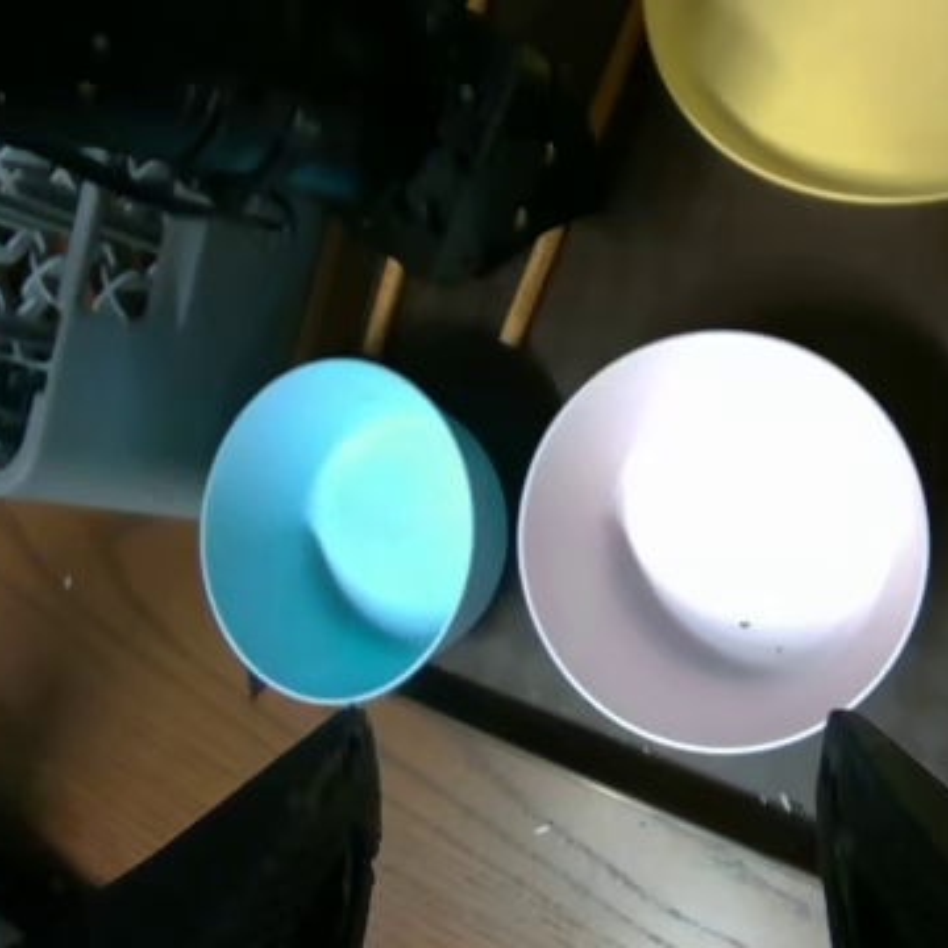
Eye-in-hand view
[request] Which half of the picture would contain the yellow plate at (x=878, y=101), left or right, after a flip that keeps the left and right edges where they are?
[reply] right
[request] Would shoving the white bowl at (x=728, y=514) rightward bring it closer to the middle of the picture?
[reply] no
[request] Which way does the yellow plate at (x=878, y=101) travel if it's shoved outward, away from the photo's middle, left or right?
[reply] right
